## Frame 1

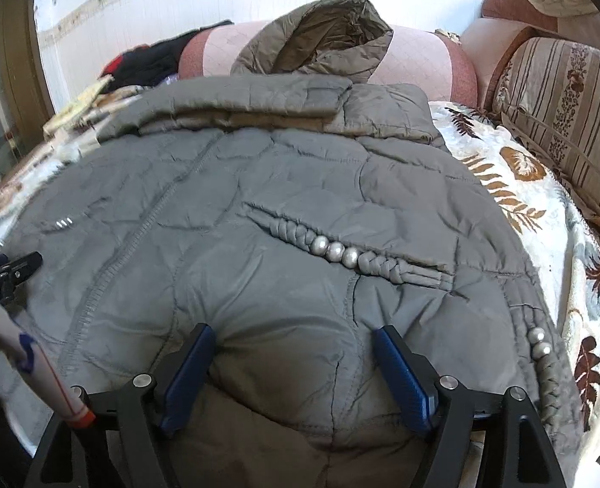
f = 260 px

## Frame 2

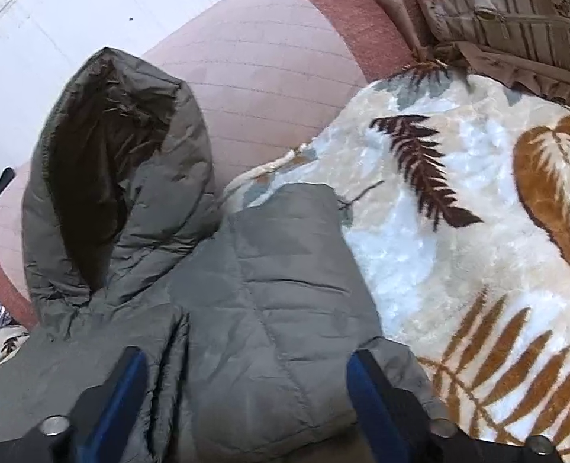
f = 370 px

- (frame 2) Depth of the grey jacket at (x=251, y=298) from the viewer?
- The camera's distance to the grey jacket at (x=251, y=298) comes out to 22.7 centimetres.
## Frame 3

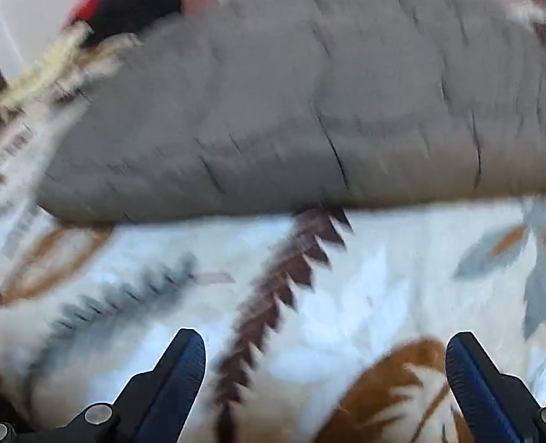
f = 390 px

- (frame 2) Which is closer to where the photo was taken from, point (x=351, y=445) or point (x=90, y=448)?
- Between point (x=351, y=445) and point (x=90, y=448), the one that comes first in depth is point (x=90, y=448).
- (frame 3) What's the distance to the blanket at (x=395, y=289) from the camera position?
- The blanket at (x=395, y=289) sits 23.9 centimetres from the camera.
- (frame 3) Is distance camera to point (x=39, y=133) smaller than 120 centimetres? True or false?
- True
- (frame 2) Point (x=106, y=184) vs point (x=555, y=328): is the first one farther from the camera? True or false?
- True
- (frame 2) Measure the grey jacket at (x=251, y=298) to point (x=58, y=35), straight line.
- The actual distance between the grey jacket at (x=251, y=298) and point (x=58, y=35) is close to 68.3 centimetres.
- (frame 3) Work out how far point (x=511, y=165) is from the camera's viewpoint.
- Measured from the camera, point (x=511, y=165) is 23.7 centimetres away.
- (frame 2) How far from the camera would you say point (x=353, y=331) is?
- Looking through the camera, point (x=353, y=331) is about 19.2 centimetres away.
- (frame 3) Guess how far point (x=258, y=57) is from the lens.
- Point (x=258, y=57) has a depth from the camera of 31.6 centimetres.
